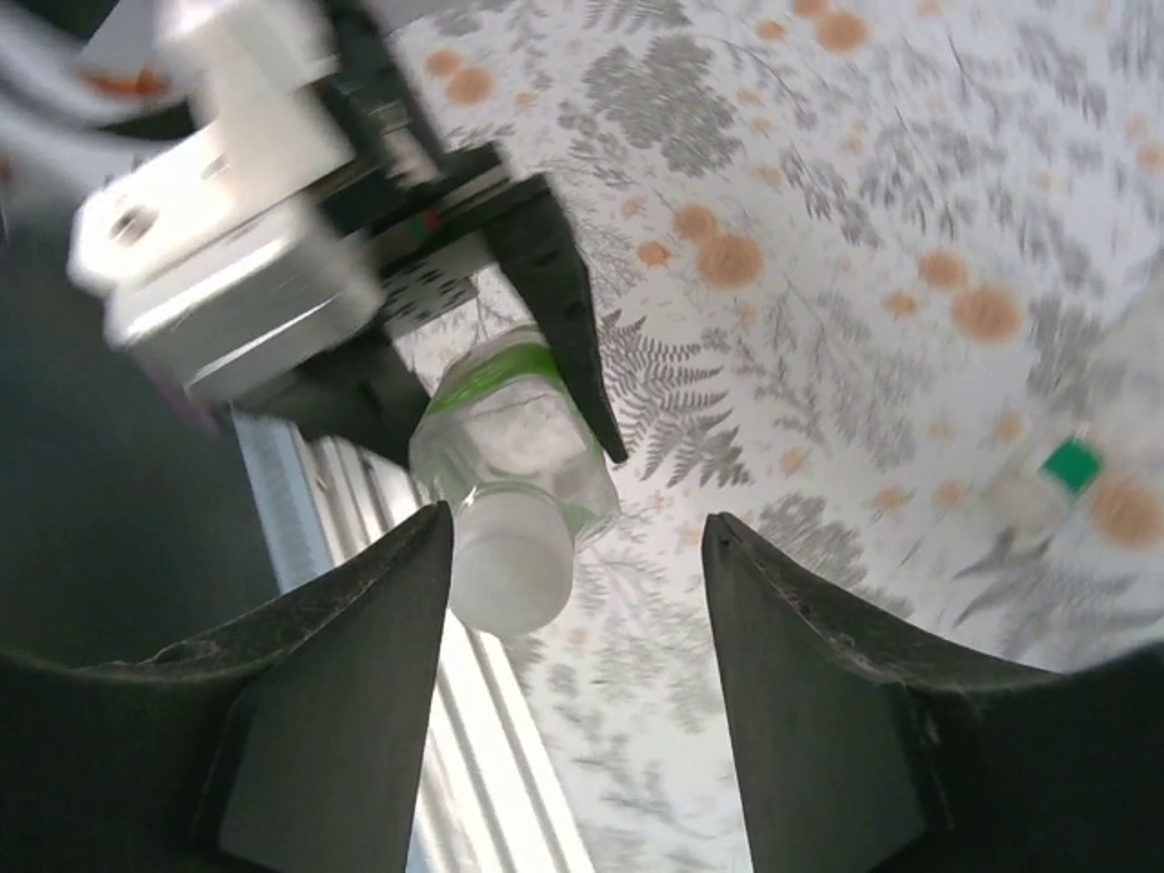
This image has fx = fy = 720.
camera range to the white cap @ (513, 559) = 6.6 in
the small green cap @ (1073, 466) grasp width = 1.0 in
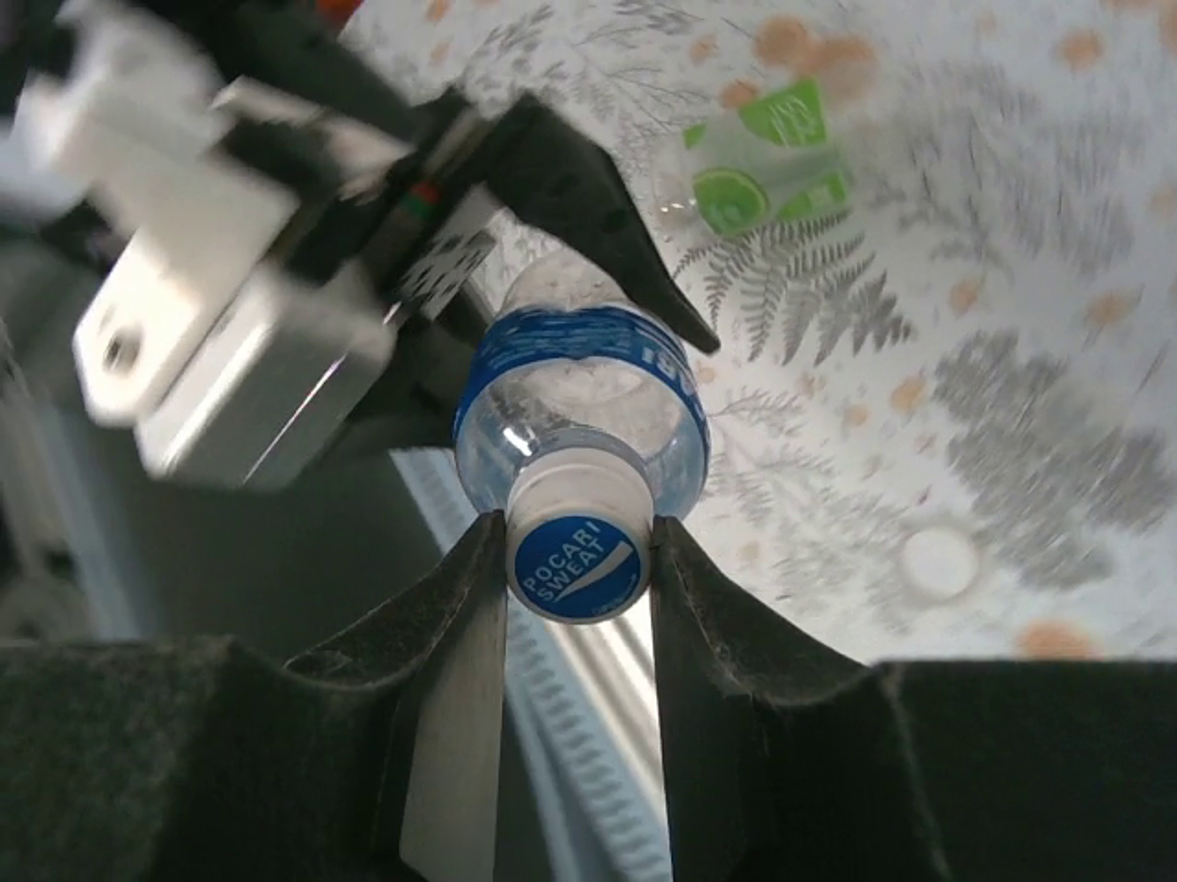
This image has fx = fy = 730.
camera range to the round green cap @ (731, 195) = 15.0 in
the round white plastic cap @ (938, 561) grasp width = 1.6 in
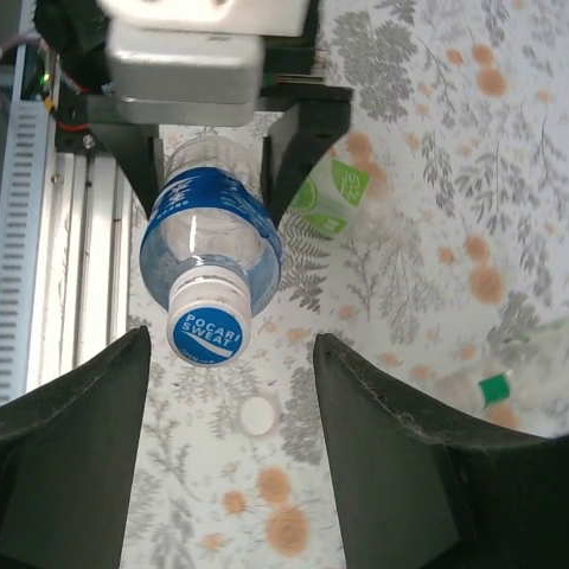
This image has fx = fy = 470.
camera range to the white cap @ (259, 414) = 17.4 in
the white cap @ (259, 414) grasp width = 1.5 in
